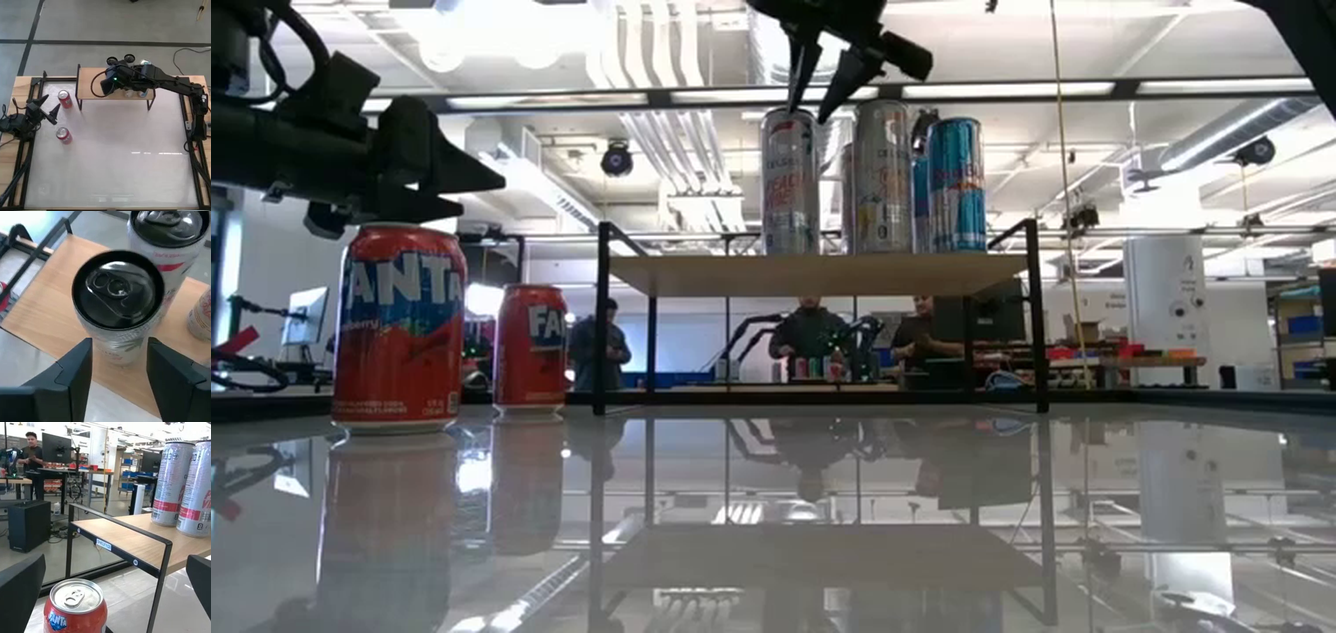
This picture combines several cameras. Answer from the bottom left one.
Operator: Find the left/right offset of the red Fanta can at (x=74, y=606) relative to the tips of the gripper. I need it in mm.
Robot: Looks like 33 millimeters left.
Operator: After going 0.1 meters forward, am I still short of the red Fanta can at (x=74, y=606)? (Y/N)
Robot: N
